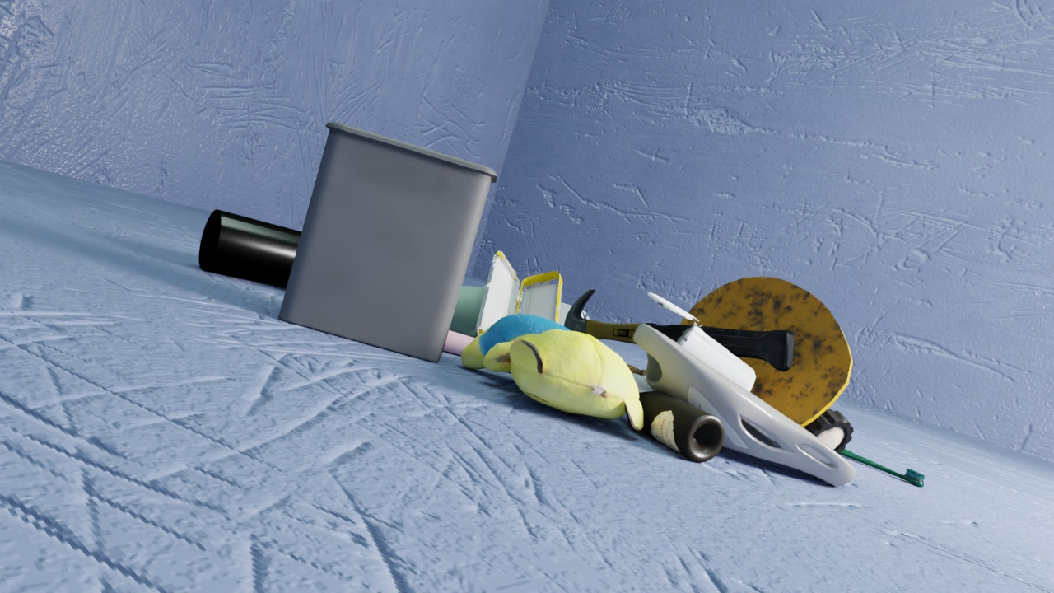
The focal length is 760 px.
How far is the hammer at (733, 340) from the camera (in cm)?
98.6
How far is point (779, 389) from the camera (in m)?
0.908
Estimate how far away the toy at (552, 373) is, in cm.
78.5
